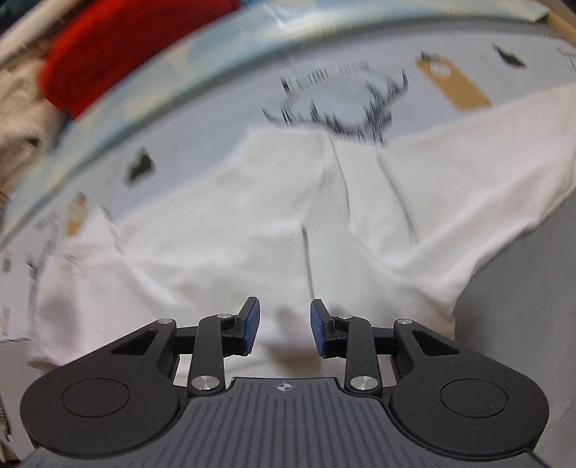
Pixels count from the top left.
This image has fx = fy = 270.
What distance separates the spot at [89, 197] from the camera?
36.9 centimeters

Between the spot at [68, 128] and the white garment at [251, 223], how far is it?
76.8 centimeters

What's the depth of the spot at [385, 196] in this frame?
22.1 centimeters

